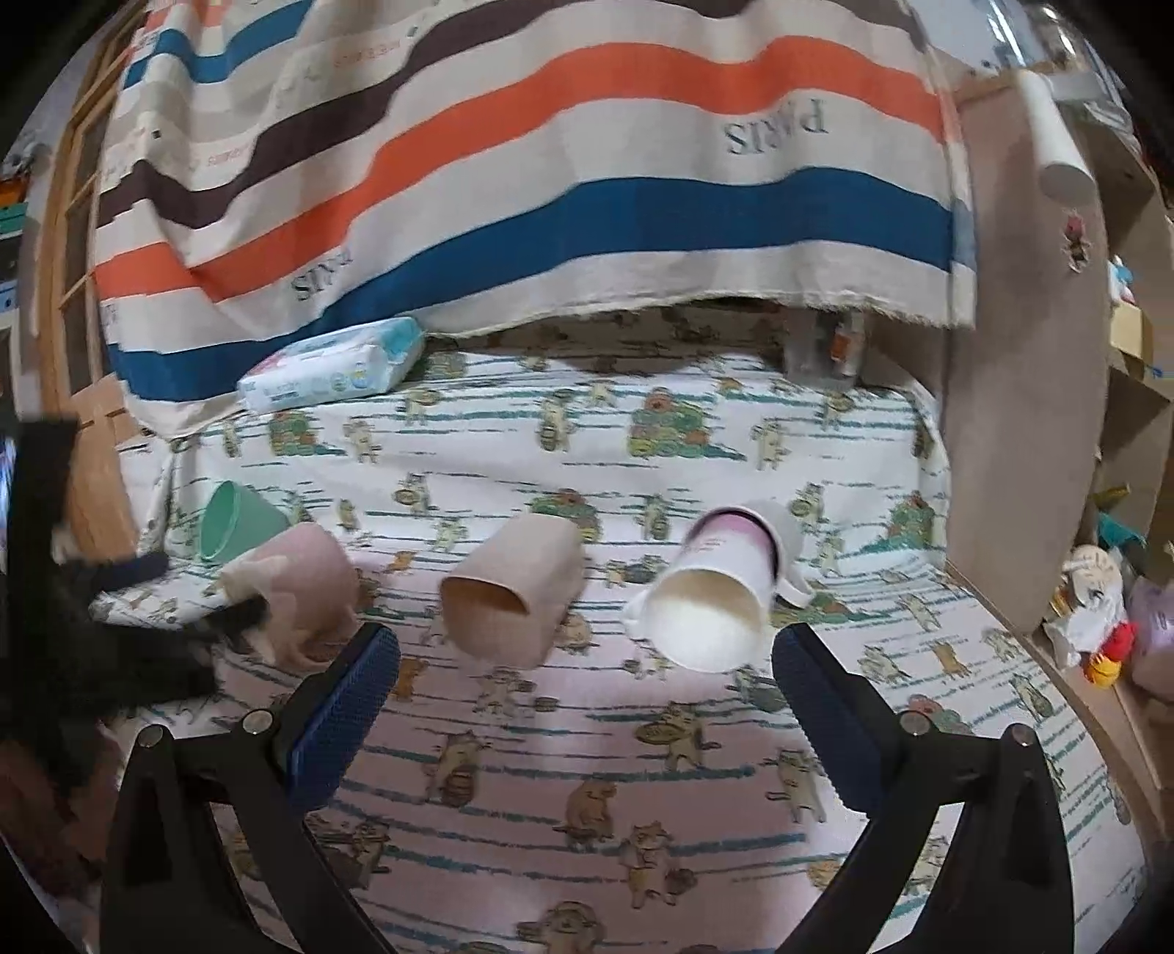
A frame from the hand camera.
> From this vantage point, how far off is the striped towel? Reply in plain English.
The scene depth at the striped towel is 334 mm.
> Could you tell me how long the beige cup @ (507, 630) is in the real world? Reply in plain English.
Measured end to end, the beige cup @ (507, 630) is approximately 118 mm.
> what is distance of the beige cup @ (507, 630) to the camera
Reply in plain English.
The camera is separated from the beige cup @ (507, 630) by 289 mm.
